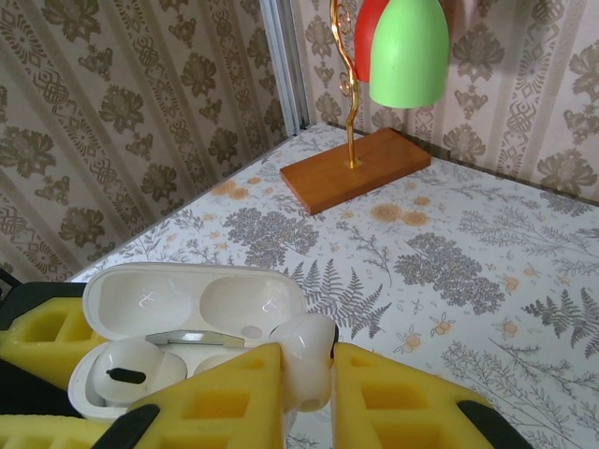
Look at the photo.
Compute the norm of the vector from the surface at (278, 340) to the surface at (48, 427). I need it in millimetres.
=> 60
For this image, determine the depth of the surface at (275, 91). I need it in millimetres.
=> 747
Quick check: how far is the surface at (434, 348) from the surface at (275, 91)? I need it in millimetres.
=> 586
